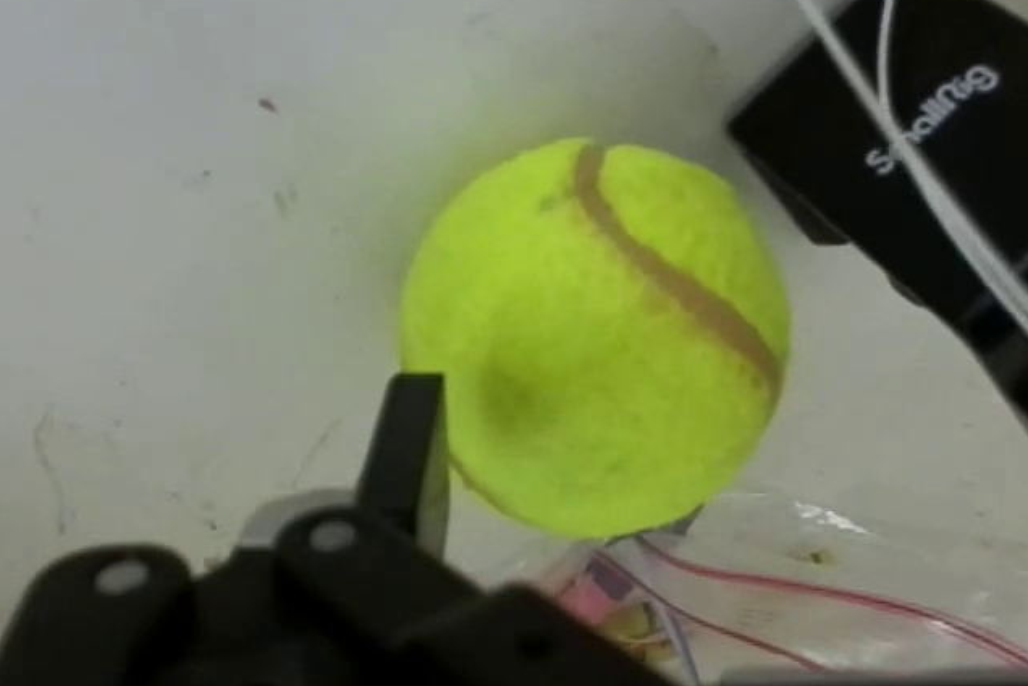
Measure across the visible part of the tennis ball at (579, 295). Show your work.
Physical size ≈ 6.0 cm
Edge pixels: (510, 159), (690, 514)
Size in the image = sqrt((690 - 510)^2 + (514 - 159)^2) = 398 px
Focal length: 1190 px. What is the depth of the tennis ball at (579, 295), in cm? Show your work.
Distance from the camera = focal length * physical size / size in the image = 1190 * 6.0 / 398 = 17.9 cm
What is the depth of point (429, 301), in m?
0.178
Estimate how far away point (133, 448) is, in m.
0.200
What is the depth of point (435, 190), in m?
0.197
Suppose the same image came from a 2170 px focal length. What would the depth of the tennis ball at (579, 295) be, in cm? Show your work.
Distance from the camera = focal length * physical size / size in the image = 2170 * 6.0 / 398 = 32.7 cm
